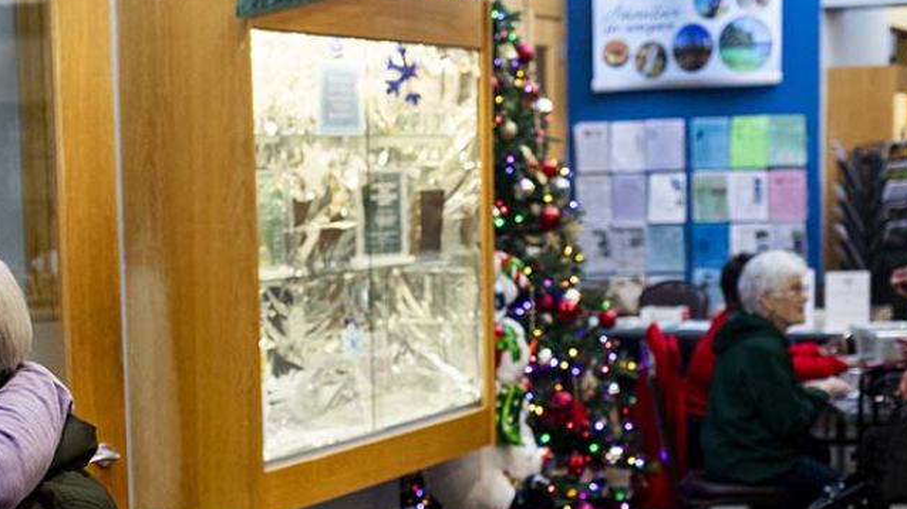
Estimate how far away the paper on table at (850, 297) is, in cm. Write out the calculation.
Opposite edges: (842, 270), (842, 332)
True size ≈ 29.8 cm
Size in pixels = 332 − 270 = 62 px
Focal length ≈ 2010 px
Distance = focal length × true size / size in pixels = 2010 × 29.8 / 62 = 966.1 cm
